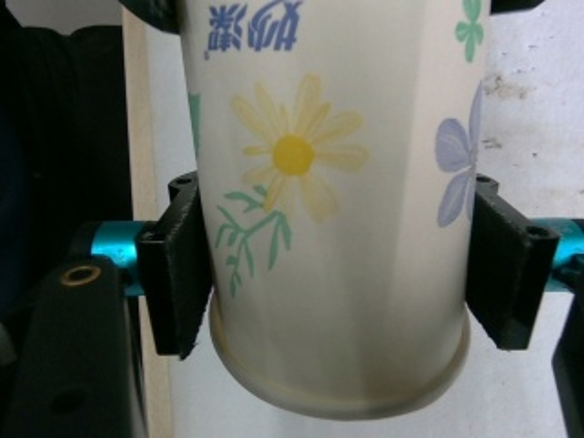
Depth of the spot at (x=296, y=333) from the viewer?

3.2 inches

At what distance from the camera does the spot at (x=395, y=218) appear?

2.9 inches

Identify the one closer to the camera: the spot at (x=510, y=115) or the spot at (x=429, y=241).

The spot at (x=429, y=241)

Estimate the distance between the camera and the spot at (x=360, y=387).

3.2 inches

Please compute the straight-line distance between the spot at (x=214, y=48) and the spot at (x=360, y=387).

2.8 inches

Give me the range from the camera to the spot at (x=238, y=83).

2.7 inches

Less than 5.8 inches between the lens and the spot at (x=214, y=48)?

Yes

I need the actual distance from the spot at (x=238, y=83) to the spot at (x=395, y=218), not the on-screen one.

1.5 inches

